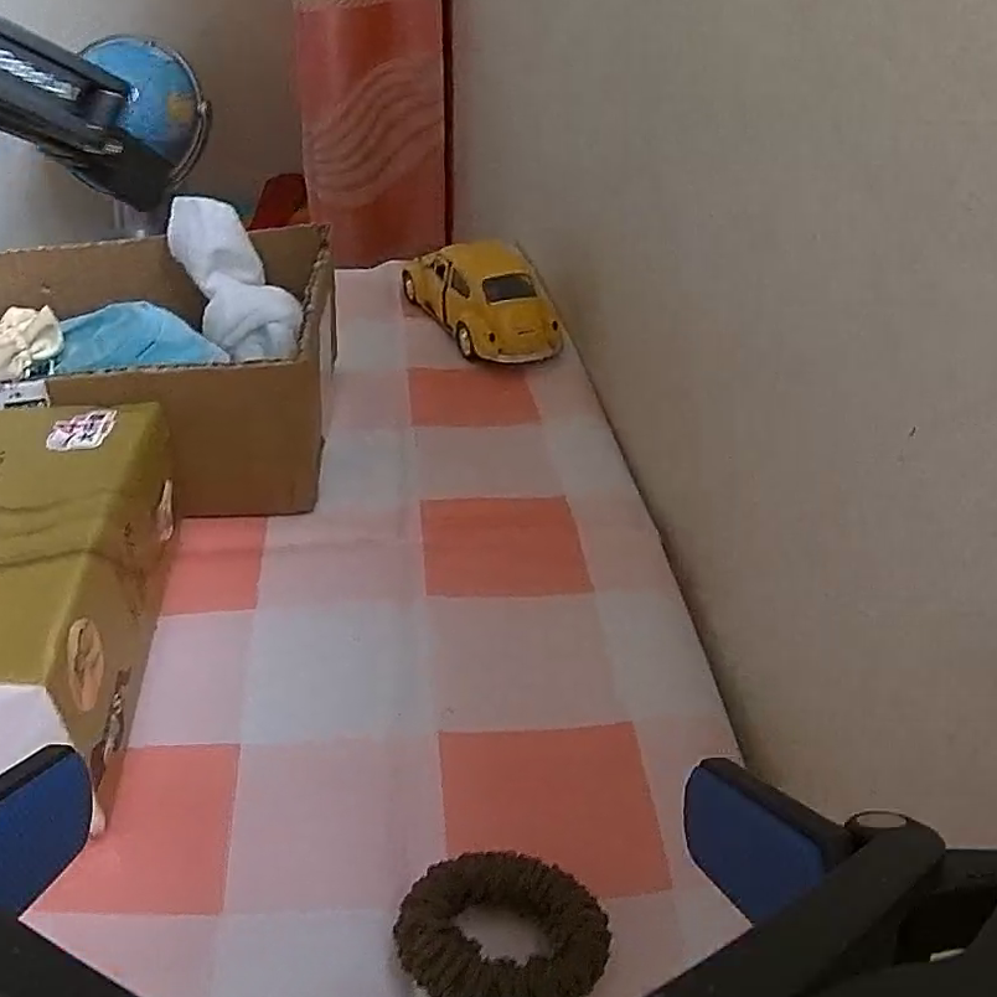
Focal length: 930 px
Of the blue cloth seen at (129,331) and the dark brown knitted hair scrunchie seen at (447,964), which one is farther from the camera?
The blue cloth.
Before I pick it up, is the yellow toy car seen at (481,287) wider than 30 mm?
Yes.
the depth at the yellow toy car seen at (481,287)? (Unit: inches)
Approx. 16.9 in.
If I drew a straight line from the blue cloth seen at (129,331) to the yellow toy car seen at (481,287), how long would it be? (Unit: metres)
Approx. 0.172 m.
